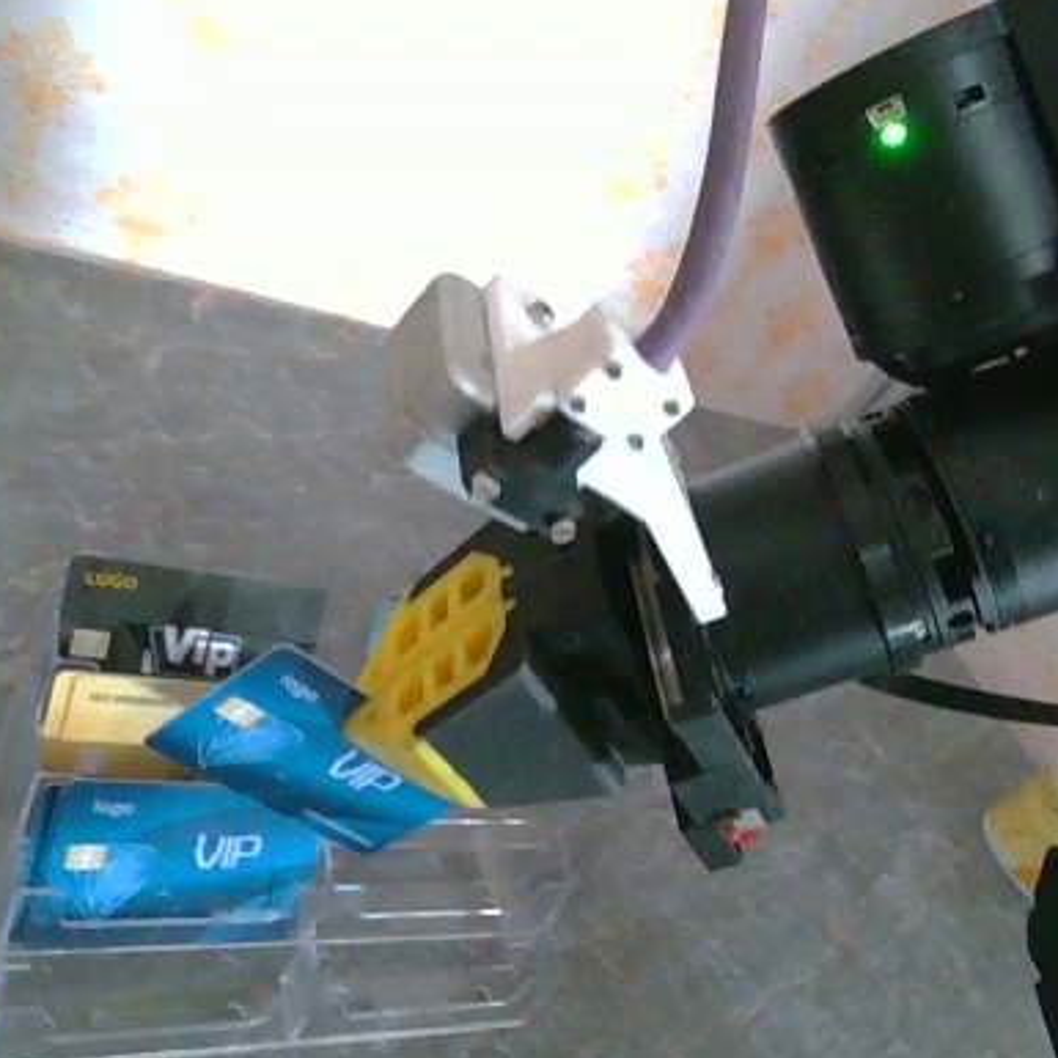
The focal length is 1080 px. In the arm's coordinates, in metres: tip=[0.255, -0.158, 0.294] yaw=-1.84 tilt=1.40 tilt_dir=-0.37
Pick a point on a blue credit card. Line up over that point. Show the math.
Blue credit card: at (300, 762)
Going straight down, the gripper lands: below the picture
Offset right in the picture ≈ 0.026 m
Offset up in the picture ≈ 0.134 m
Picture right, in the arm's axes = (cos(yaw), sin(yaw)) = (cos(-1.84), sin(-1.84)) = (-0.266, -0.964)
Picture up, in the arm's axes = (-sin(yaw), cos(yaw)) = (0.964, -0.266)
Move = offset right × picture right + offset up × picture up = 0.026 × (-0.266, -0.964) + 0.134 × (0.964, -0.266) = (0.122, -0.061) m
Target = tip + move = (0.255, -0.158) + (0.122, -0.061) = (0.377, -0.219) m
Distance to move = √(0.122² + (-0.061)²) = 0.136 m
Lined up to begin with (within 0.02 m)? 0.136 ≥ 0.02, so no
